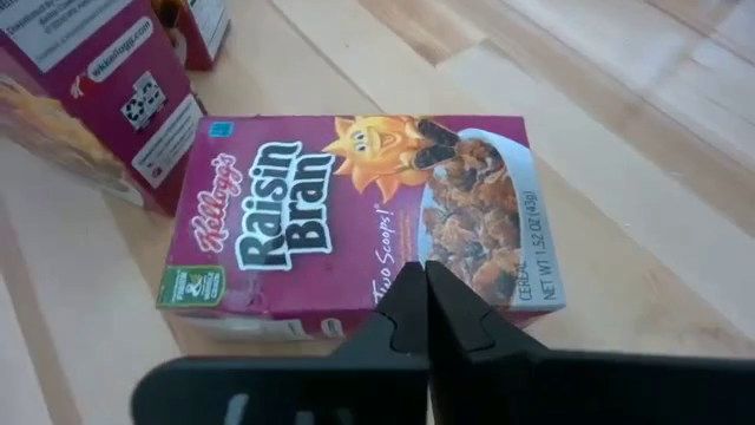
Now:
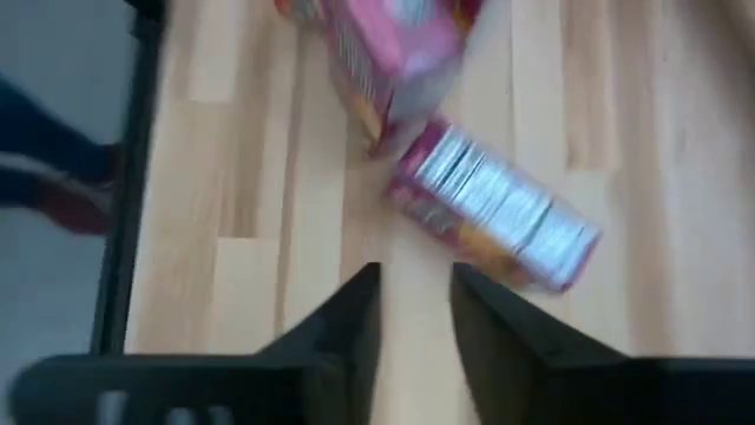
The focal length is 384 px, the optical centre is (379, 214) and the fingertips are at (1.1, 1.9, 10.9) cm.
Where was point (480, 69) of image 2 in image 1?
[255, 41]
